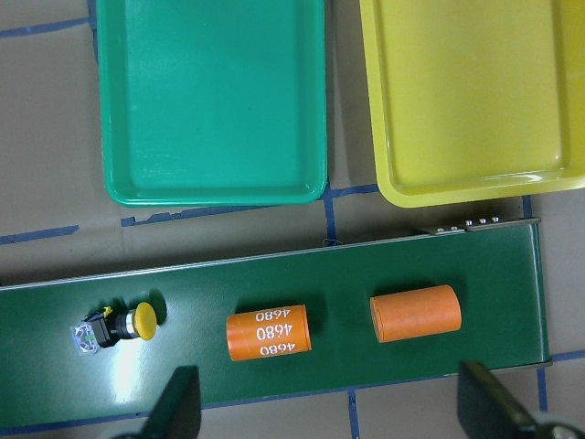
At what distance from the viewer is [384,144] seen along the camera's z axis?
473mm

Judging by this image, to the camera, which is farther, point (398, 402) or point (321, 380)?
point (398, 402)

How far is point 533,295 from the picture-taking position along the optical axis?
44.5cm

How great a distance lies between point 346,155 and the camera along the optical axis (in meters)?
0.504

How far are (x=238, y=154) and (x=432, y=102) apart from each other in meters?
0.236

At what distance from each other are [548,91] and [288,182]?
1.062 ft

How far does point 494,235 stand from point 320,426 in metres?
0.310

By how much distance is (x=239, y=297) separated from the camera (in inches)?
17.72

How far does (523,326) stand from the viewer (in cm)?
44.8

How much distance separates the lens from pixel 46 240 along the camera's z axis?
0.514 m

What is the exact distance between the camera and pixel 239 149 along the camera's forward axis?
503 millimetres

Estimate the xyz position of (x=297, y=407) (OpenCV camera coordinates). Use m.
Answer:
(0.004, 0.232, 0.526)

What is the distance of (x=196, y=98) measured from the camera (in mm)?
499

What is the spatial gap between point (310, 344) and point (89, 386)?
0.803ft

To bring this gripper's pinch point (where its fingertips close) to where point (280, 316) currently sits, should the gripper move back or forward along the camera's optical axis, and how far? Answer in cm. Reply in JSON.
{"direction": "forward", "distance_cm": 26.8}

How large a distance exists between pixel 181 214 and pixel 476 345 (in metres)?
0.362

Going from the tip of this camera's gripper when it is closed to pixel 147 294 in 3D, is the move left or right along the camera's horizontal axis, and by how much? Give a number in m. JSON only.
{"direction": "left", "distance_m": 0.167}

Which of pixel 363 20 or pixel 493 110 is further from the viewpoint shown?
pixel 493 110

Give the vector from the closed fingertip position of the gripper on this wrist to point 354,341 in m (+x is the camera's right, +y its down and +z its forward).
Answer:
(0.052, 0.072, 0.291)

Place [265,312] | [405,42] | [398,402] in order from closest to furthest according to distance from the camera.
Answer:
1. [265,312]
2. [405,42]
3. [398,402]

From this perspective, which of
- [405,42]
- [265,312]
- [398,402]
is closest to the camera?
[265,312]

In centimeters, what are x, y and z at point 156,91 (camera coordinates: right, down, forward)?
(-16.1, -15.0, 49.8)

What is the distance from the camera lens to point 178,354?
1.493 ft

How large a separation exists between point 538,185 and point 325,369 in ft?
1.020

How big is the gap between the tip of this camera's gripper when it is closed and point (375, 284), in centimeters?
29.6

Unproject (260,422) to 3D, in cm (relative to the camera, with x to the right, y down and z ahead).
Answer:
(-4.1, 25.1, 52.7)

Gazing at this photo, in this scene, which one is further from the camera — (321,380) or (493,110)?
(493,110)
